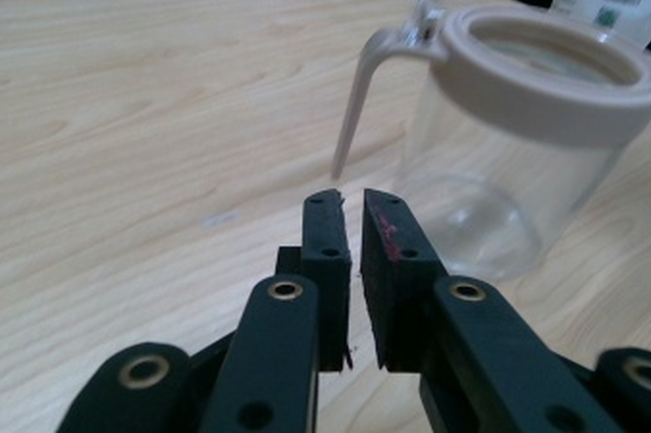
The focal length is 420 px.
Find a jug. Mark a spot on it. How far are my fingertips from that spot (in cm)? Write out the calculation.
Where the fingertips would meet: at (346, 230), depth ≈ 11.4 cm
Jug: at (546, 91), depth ≈ 12.4 cm
Ahead = object depth − fingertip depth = 12.4 − 11.4 = 1.0 cm
Right of the fingertips ≈ 6.1 cm
Down from the fingertips ≈ -4.1 cm
Total distance = √(ahead² + right² + down²) = √(1.0² + 6.1² + (-4.1)²) = 7.4 cm
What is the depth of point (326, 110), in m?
0.277
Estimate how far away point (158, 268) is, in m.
0.175
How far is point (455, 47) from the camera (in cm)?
14.1
